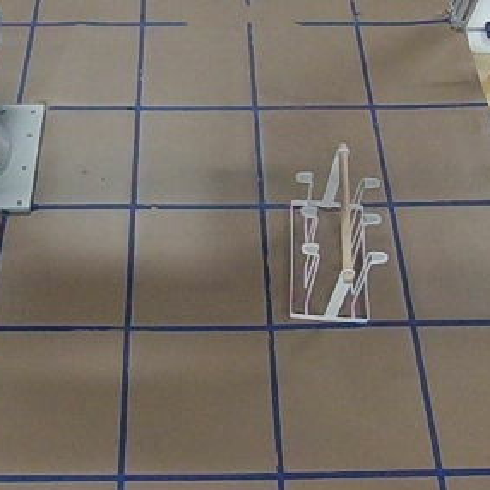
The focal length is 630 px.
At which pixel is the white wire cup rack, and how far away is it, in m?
(328, 256), 1.118 m
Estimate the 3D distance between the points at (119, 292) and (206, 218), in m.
0.214
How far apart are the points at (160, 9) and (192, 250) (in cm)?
63.1
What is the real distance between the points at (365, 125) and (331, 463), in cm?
66.0
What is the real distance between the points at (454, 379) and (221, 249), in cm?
43.9
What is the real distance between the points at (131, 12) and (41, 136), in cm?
39.4
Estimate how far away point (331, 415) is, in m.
0.987
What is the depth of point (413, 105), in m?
1.297
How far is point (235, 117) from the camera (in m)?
1.285
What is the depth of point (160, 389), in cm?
100.8
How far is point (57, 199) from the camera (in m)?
1.189
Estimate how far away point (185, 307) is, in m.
1.078
